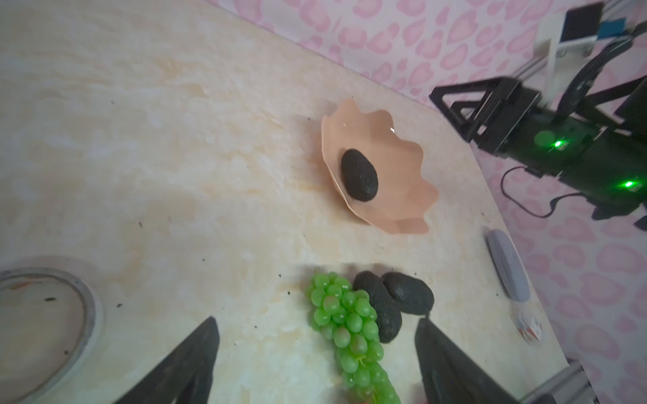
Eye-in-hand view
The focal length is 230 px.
**Of point <213, 39> and point <291, 302>, which lies nearer to the camera?**
Point <291, 302>

**what is distance of point <268, 267> to the camera**
28.8 cm

**Compare the depth of point <319, 361> and point <372, 60>. Which is farther?**
Point <372, 60>

**Depth estimate for point <291, 347>, please.**
26.4 cm

**Estimate, in the real 3D scene, the distance from point <291, 302> to point <319, 361>.**
7.2 cm

